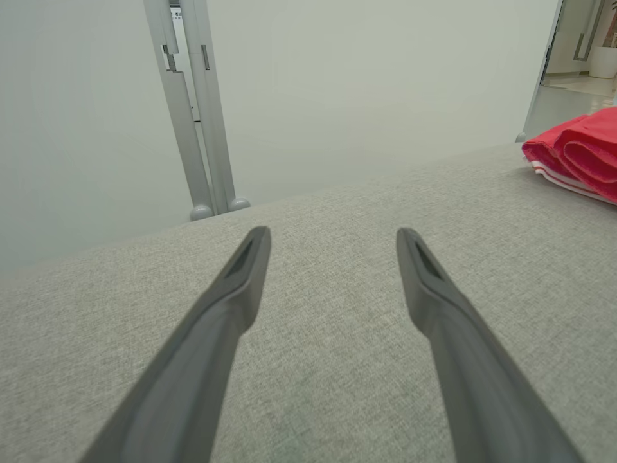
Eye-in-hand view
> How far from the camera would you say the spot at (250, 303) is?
Around 8.3 cm.
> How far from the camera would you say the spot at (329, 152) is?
Around 65.8 cm.
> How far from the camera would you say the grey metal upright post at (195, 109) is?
Around 51.3 cm.
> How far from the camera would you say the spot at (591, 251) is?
Around 21.7 cm.
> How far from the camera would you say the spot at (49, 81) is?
Around 41.5 cm.
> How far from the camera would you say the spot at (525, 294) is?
Around 18.2 cm.
